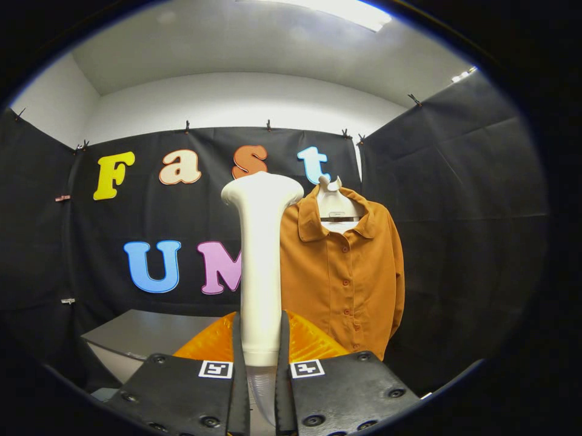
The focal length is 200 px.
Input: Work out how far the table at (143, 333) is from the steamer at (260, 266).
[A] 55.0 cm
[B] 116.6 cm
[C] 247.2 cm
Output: A
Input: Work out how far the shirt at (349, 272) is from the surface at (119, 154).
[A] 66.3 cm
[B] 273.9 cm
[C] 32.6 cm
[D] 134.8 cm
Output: D
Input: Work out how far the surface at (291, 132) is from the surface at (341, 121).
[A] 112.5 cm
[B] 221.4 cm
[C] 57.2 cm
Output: C
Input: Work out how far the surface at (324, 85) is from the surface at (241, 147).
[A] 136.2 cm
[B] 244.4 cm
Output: A
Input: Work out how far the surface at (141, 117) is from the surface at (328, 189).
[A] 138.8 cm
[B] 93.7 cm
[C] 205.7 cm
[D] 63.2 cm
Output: A
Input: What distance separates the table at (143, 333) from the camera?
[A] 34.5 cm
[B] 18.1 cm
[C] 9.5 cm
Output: A
